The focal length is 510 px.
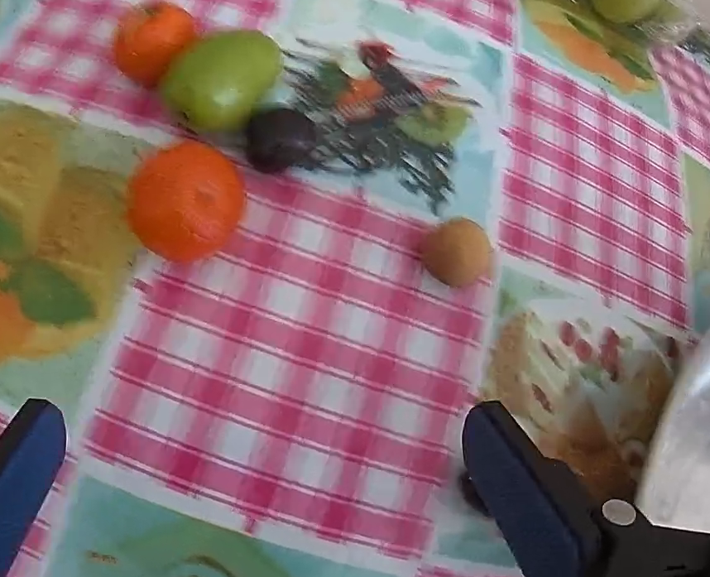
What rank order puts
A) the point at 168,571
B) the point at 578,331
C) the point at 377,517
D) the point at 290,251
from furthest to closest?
the point at 578,331 > the point at 290,251 > the point at 377,517 > the point at 168,571

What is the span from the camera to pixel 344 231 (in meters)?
0.194

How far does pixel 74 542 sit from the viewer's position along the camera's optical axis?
13.4cm

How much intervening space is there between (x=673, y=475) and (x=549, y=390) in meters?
0.089

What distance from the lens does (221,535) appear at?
14.9 cm

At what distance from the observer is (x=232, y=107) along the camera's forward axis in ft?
0.573

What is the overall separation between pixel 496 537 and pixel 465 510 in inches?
0.72

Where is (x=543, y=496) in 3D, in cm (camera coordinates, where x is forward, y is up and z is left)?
(8.2, -3.7, -3.5)

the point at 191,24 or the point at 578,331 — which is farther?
the point at 578,331

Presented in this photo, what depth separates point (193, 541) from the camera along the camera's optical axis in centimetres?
14.6

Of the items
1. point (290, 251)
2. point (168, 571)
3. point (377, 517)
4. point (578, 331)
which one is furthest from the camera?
point (578, 331)

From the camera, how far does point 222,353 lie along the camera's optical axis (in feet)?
0.552

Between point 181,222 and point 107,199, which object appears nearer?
point 181,222

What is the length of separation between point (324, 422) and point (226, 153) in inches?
4.33

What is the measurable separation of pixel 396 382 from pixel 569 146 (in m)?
0.154

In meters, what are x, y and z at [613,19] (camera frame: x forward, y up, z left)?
(0.292, 0.183, -0.194)

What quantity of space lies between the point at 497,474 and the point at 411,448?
0.252 ft

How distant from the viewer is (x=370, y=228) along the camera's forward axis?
197 mm

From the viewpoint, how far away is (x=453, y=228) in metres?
0.182

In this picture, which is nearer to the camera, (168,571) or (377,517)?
(168,571)

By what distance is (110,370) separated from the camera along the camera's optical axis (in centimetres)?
15.6

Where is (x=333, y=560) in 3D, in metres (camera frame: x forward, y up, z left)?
(0.155, -0.092, 0.004)

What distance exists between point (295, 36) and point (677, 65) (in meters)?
0.305
